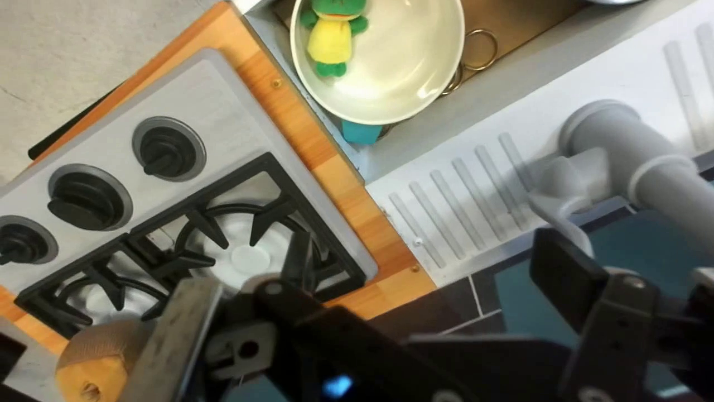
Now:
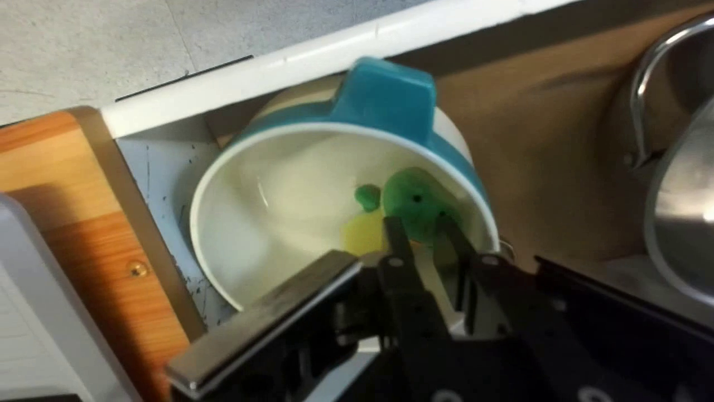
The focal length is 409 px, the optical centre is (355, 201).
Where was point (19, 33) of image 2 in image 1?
[75, 53]
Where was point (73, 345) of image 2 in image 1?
[262, 124]
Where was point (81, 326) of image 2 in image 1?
[263, 115]
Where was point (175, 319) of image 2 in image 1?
[304, 108]
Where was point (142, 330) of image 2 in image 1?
[289, 121]
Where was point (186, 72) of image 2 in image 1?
hidden
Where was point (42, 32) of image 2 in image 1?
[92, 45]
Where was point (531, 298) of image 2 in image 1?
on the gripper
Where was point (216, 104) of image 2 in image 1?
out of view
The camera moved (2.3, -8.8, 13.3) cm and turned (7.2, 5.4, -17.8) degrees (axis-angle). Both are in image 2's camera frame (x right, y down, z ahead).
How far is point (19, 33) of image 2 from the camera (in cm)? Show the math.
Same point in image 1: (75, 53)
Lens distortion: small
With the camera's turn undone = (75, 53) rotated by (-7.2, -5.4, 17.8) degrees = (85, 16)
Parallax in x = 85 - 19 = 66 px
Pixels from centre = 85 - 355 = -270 px
Depth = (focal length * move right - pixels from centre * move ahead) / parallax = (409 * 2.3 - (-270) * 13.3) / 66 = (940.7 - (-3591)) / 66 = 4531.7 / 66 = 68.7 cm
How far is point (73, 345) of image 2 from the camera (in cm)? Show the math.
Same point in image 1: (262, 124)
Lens distortion: small
With the camera's turn undone = (262, 124) rotated by (-7.2, -5.4, 17.8) degrees = (244, 144)
Parallax in y = 144 - 345 = -201 px
Pixels from centre = 144 - 201 = -57 px
Depth = (focal length * move down - pixels from centre * move ahead) / parallax = (409 * (-8.8) - (-57) * 13.3) / (-201) = (-3599.2 - (-758.1)) / (-201) = -2841.1 / (-201) = 14.1 cm
